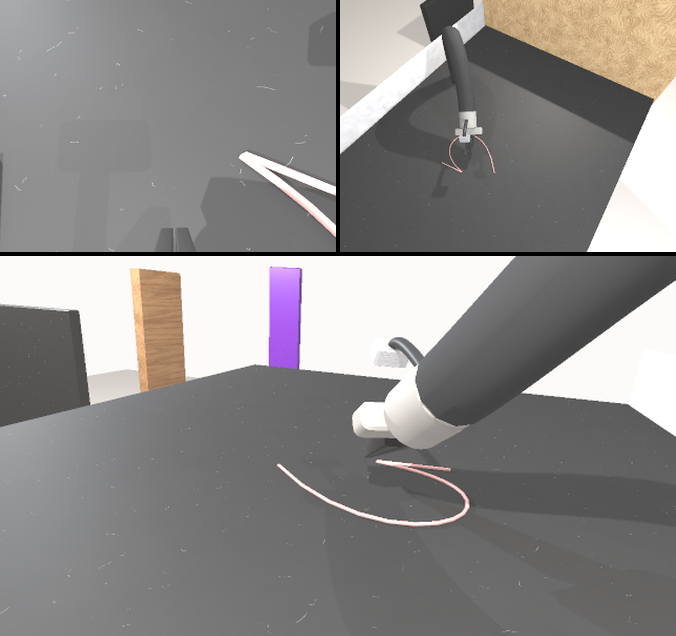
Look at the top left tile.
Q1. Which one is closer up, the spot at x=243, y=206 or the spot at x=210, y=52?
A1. The spot at x=243, y=206.

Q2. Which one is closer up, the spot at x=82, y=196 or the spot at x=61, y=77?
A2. The spot at x=82, y=196.

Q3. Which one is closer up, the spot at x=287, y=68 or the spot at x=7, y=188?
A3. The spot at x=7, y=188.

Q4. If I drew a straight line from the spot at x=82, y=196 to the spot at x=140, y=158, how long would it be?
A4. 38 mm.

